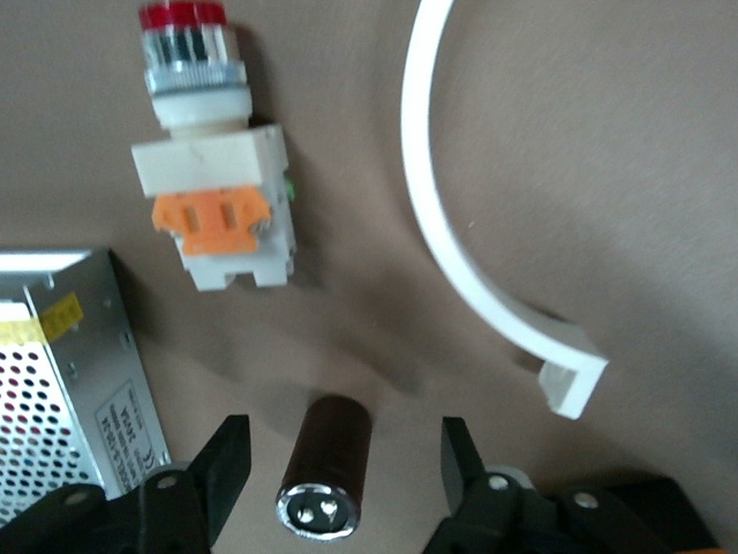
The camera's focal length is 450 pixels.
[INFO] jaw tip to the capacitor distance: 0.7 inches
